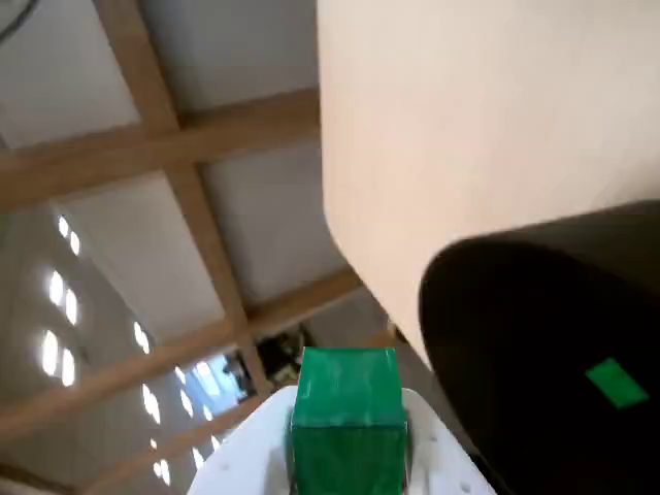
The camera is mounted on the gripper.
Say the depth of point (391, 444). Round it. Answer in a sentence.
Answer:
It's roughly 9 centimetres from the lens.
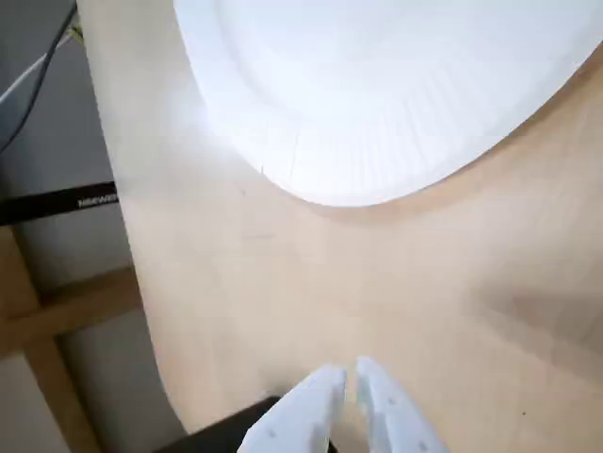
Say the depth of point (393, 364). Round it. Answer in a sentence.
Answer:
It's roughly 15 centimetres from the lens.
